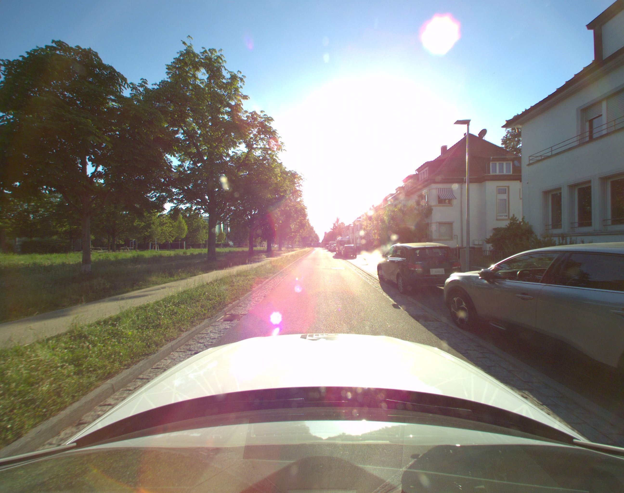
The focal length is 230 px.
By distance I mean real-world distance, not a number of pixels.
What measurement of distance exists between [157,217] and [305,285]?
9.61 meters

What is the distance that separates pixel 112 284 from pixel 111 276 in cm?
94

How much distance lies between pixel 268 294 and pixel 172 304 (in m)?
2.74

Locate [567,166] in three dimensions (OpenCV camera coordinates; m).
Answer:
(9.18, -2.82, 8.53)

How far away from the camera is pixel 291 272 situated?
1320cm

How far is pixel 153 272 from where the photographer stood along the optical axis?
31.6 ft

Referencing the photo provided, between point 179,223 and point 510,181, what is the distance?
49.7 metres

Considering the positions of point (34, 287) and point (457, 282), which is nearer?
point (457, 282)

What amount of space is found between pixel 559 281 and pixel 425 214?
2071 cm

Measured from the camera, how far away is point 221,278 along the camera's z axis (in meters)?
9.27

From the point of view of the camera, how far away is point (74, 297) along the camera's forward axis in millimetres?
5934

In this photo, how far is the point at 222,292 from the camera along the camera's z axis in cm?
696

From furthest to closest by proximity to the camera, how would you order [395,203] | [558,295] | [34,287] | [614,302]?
[395,203]
[34,287]
[558,295]
[614,302]

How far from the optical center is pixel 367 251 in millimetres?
35666

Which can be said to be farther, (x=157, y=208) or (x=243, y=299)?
(x=157, y=208)

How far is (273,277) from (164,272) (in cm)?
476

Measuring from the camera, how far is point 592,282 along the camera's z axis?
2.38 m

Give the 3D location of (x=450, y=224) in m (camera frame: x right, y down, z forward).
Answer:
(12.04, -1.85, 20.96)

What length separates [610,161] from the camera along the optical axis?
23.8 ft

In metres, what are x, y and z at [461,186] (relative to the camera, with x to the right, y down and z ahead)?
(12.93, -5.14, 20.81)

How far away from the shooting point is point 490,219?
66.1 feet

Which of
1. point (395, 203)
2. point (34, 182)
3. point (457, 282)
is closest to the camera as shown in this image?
point (457, 282)

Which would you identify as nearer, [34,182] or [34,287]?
[34,287]
